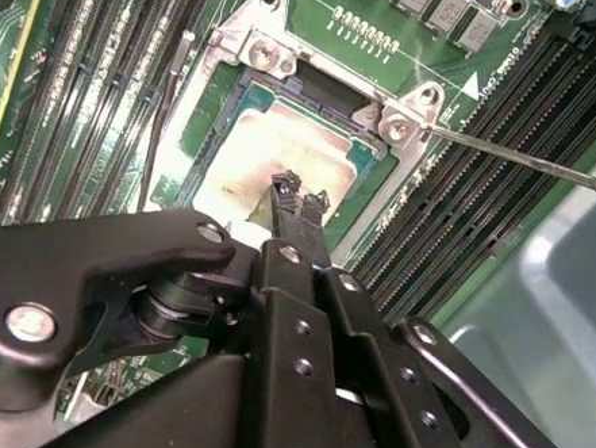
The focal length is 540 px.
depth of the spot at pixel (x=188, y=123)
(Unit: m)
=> 0.164m
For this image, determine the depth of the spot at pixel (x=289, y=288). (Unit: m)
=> 0.112m
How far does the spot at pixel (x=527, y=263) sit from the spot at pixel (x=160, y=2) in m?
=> 0.149m
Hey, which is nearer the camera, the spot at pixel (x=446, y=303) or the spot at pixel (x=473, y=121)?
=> The spot at pixel (x=473, y=121)
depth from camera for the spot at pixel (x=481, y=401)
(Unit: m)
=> 0.111m
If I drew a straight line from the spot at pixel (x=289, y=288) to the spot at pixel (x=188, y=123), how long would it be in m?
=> 0.076m
